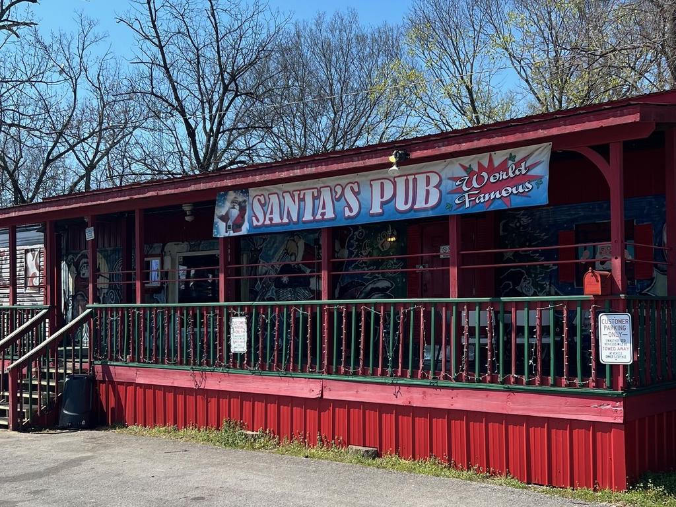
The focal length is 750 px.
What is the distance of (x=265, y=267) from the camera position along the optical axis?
505 inches

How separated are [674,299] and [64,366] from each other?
327 inches

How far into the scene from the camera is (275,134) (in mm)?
27062

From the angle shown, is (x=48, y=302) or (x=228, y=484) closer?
(x=228, y=484)

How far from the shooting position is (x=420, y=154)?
799cm

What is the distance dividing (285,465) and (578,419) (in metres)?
3.19

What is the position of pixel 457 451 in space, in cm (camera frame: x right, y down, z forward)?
(122, 203, 766)

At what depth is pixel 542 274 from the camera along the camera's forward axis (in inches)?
379

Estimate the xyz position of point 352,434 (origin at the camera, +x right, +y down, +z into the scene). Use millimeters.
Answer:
(163, 2076, 8539)

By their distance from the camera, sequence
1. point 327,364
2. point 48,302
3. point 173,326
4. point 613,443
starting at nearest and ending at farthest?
point 613,443, point 327,364, point 173,326, point 48,302

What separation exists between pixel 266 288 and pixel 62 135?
60.2 feet

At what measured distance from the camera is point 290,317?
928cm

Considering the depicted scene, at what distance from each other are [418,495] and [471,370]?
2255 millimetres

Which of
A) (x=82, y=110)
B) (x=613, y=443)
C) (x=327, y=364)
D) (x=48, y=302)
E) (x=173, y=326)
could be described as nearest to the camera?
(x=613, y=443)

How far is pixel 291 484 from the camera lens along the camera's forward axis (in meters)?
7.31

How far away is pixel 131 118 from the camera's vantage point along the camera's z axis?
29078mm

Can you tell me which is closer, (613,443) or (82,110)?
(613,443)

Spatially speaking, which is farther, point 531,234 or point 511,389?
point 531,234

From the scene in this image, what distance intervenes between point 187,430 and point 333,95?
64.7 feet

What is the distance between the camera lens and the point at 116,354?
11.1 metres

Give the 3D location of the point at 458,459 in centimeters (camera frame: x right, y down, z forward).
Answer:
(124, 211, 764)

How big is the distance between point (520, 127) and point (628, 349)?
2.31 m

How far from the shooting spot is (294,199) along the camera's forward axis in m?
9.37
